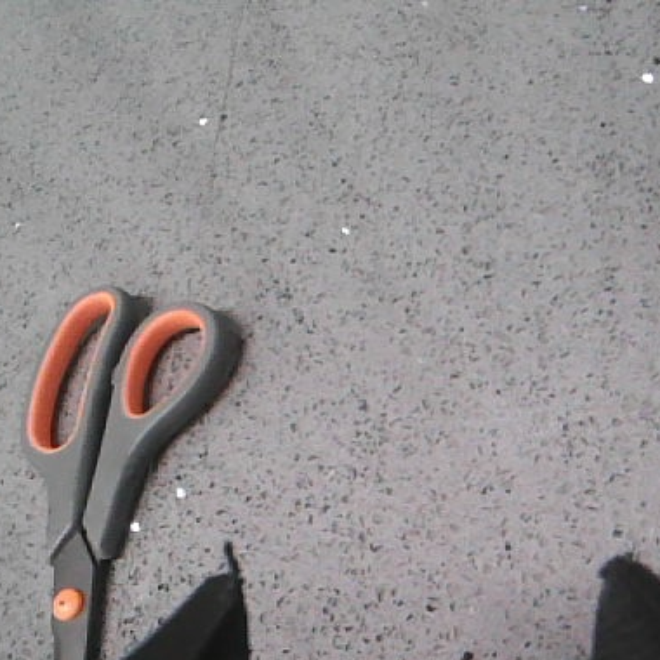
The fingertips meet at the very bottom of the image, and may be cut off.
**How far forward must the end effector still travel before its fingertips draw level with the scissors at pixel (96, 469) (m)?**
About 0.166 m along the axis.

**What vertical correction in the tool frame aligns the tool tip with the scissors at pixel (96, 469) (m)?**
You'd move 0.054 m down.

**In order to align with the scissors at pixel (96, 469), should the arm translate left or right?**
The answer is left.

